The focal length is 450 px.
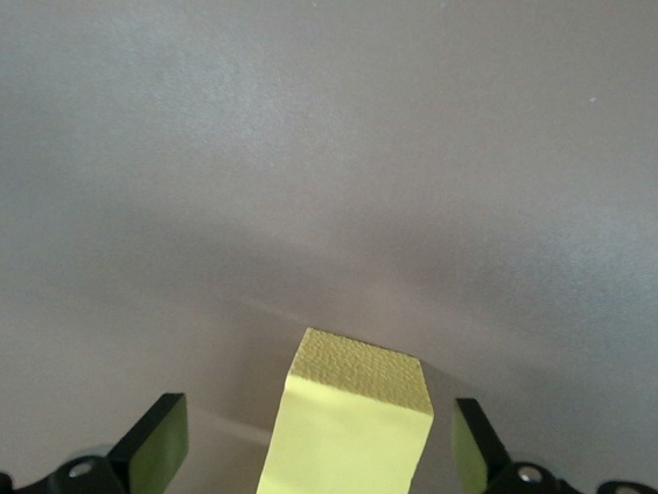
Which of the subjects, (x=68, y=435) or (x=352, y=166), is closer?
(x=352, y=166)

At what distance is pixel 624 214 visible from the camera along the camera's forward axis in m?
0.211

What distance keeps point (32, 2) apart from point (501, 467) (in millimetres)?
278

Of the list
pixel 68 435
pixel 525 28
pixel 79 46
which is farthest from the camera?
pixel 68 435

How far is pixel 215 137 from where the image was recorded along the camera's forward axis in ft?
0.738

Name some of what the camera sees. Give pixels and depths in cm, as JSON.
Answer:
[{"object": "yellow block", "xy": [351, 439], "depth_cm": 17.7}]

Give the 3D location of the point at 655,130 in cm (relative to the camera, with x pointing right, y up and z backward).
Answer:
(15.3, 5.5, -20.5)

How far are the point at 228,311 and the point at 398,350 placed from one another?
9.1cm

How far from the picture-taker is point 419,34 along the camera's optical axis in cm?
20.9

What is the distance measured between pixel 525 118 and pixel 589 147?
34mm

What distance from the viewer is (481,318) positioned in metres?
0.225

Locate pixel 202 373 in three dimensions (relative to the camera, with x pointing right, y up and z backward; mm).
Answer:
(-68, -67, -244)

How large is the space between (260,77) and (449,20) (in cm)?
9.3

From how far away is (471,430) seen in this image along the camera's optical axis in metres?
0.125

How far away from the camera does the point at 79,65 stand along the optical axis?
226 mm

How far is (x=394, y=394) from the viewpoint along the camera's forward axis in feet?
0.602

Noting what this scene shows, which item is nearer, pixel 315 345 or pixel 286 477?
pixel 286 477

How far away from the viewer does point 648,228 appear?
0.211m
